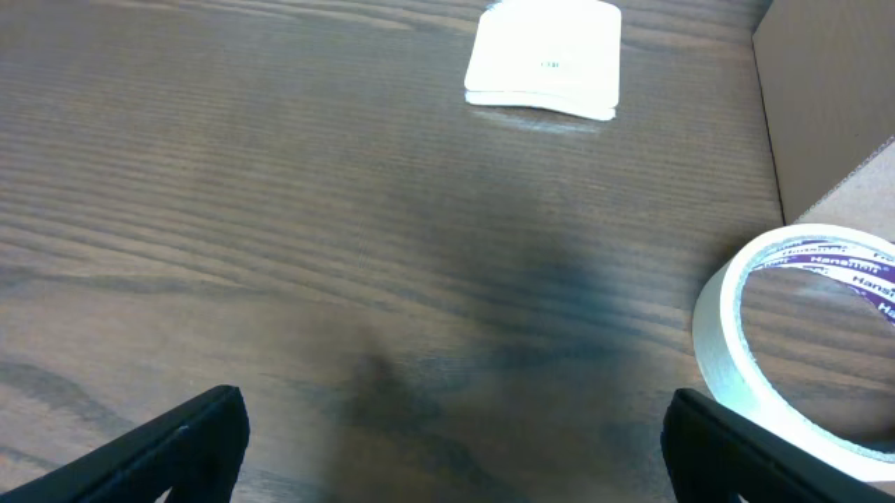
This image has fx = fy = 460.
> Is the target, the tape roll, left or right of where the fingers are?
right
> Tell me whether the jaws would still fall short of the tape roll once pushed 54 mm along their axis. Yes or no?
yes
